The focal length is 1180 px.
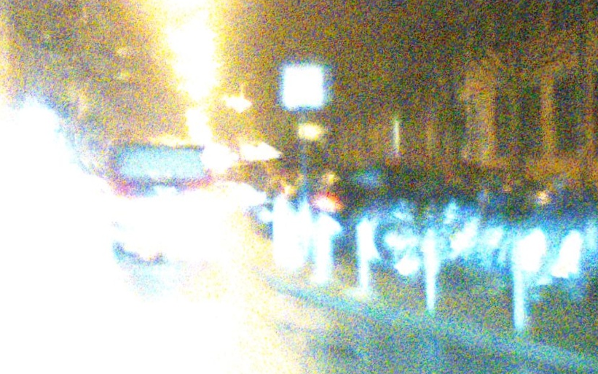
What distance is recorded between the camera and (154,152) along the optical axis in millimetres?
19873

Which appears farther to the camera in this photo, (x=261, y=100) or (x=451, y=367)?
(x=261, y=100)

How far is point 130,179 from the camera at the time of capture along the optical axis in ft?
65.0

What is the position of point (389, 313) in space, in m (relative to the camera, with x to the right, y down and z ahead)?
(0.92, 1.23, 12.25)

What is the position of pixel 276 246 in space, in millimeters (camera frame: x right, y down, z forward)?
(-356, 899, 18554)

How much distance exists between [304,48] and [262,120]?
1.27 meters

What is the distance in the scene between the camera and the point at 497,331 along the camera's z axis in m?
10.7

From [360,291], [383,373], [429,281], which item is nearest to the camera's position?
[383,373]

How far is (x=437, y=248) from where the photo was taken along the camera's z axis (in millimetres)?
14877

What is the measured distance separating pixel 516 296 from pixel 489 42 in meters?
17.0

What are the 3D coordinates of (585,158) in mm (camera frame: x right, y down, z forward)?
(8057, -776, 34090)

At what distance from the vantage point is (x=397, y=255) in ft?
49.1

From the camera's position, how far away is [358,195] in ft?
61.3

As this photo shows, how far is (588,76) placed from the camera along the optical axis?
112 ft

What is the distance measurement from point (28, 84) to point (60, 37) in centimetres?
1350

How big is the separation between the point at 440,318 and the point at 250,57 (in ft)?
26.2

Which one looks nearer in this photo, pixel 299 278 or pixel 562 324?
pixel 562 324

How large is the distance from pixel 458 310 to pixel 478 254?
4.28 metres

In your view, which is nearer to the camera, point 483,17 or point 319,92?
point 319,92

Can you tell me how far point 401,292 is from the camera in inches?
539

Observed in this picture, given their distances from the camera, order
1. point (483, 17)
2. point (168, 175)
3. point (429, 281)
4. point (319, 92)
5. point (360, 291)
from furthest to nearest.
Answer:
point (483, 17), point (168, 175), point (319, 92), point (429, 281), point (360, 291)

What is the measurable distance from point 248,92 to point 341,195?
100.0 inches

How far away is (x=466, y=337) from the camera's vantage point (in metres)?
11.0
